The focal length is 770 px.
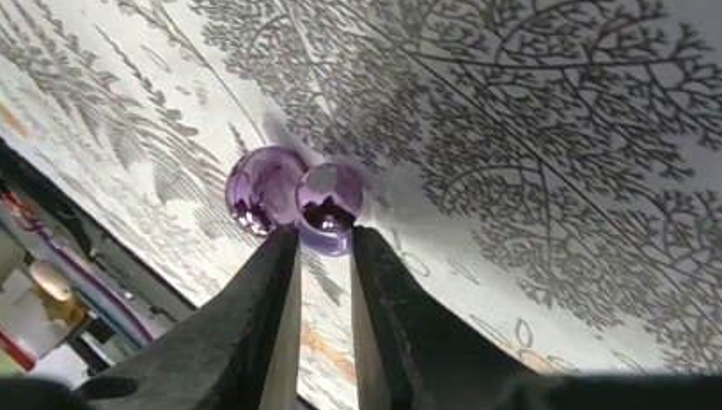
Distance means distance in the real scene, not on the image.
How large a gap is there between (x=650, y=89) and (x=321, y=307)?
0.162m

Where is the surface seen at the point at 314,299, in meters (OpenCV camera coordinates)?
(-0.014, 0.028, 0.231)

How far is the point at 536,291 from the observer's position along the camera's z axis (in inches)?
5.30

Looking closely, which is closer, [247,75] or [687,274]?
[687,274]

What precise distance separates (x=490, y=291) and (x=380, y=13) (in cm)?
6.5

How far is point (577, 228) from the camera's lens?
4.36 inches

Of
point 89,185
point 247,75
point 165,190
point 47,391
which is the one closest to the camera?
point 47,391

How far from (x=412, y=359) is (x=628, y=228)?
0.039 metres

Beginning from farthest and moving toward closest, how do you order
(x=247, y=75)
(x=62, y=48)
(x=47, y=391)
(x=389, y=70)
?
(x=62, y=48) → (x=247, y=75) → (x=389, y=70) → (x=47, y=391)

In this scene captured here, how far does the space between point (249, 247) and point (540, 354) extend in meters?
0.109

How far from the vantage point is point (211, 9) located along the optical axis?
13.4cm

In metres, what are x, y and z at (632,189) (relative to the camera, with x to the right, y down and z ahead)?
(0.033, -0.002, 0.096)

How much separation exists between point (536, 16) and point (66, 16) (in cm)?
14.3

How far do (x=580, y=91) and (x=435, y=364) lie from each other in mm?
35

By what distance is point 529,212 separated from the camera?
0.116 m

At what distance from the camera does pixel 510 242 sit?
0.416ft

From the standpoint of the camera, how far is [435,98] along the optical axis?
0.358ft

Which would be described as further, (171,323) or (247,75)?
(171,323)

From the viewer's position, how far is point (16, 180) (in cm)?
44.2

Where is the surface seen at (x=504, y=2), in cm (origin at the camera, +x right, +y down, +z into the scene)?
(1.6, -2.3, 8.6)

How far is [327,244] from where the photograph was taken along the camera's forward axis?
0.156 meters

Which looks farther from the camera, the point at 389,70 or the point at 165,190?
the point at 165,190

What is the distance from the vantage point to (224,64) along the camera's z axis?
0.485ft
